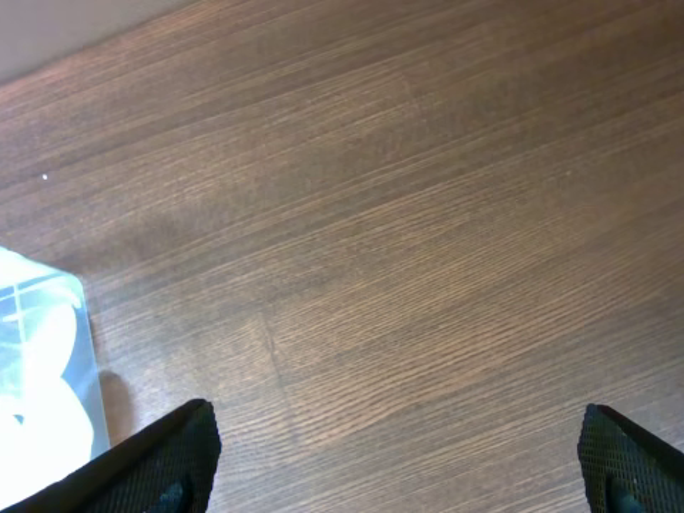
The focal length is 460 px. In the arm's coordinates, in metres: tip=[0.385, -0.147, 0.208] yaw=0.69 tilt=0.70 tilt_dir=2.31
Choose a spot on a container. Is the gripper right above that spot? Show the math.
Container: at (23, 398)
Going straight down, the gripper lands at: (414, 396)
Offset right in the image ≈ -0.269 m
Offset up in the image ≈ -0.002 m
Image right, in the arm's axes = (cos(yaw), sin(yaw)) = (cos(0.69), sin(0.69)) = (0.771, 0.637)
Image up, in the arm's axes = (-sin(yaw), cos(yaw)) = (-0.637, 0.771)
Move = offset right · image right + offset up · image up = -0.269 · (0.771, 0.637) + (-0.002) · (-0.637, 0.771) = (-0.206, -0.173) m
Target = tip + move = (0.385, -0.147) + (-0.206, -0.173) = (0.179, -0.320) m
Distance to move = √((-0.206)² + (-0.173)²) = 0.269 m
Lined up (within 0.02 m)? 0.269 ≥ 0.02, so no
